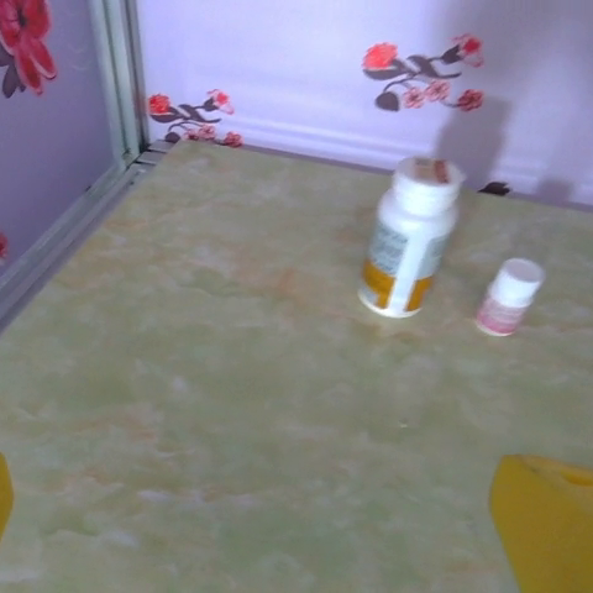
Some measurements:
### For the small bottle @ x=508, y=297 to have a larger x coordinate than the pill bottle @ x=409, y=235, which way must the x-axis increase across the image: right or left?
Right.

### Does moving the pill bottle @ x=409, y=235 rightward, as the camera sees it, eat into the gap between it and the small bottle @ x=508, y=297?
Yes.

